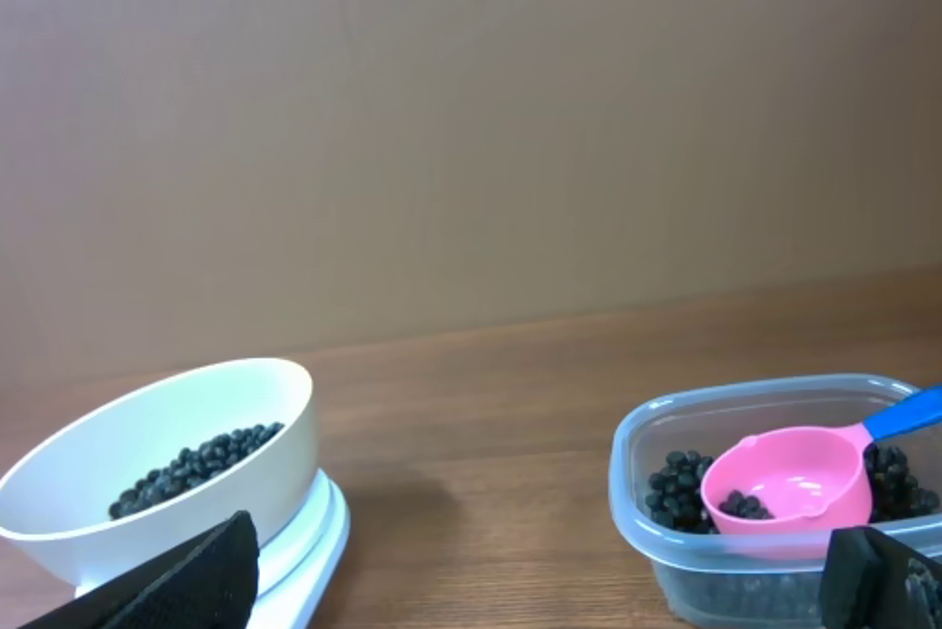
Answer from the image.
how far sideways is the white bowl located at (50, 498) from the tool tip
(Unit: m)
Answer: left: 0.285
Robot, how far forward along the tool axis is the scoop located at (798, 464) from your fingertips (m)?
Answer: 0.164
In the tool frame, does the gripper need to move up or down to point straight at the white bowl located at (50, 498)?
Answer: down
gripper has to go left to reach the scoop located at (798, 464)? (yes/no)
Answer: no
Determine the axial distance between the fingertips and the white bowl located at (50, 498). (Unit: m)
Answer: 0.195
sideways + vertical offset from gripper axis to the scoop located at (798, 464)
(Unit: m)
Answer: right: 0.118, then down: 0.106
